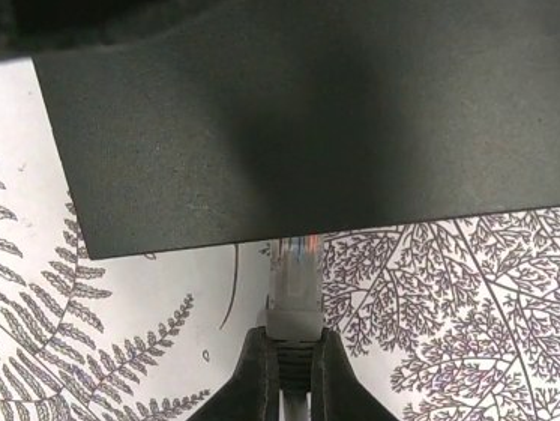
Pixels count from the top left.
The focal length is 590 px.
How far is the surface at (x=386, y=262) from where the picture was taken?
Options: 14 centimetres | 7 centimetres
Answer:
14 centimetres
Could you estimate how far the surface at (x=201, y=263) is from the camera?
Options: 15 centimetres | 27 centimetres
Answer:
15 centimetres
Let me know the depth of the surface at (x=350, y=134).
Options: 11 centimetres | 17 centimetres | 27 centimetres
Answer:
11 centimetres
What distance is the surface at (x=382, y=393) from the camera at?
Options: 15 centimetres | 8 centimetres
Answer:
15 centimetres
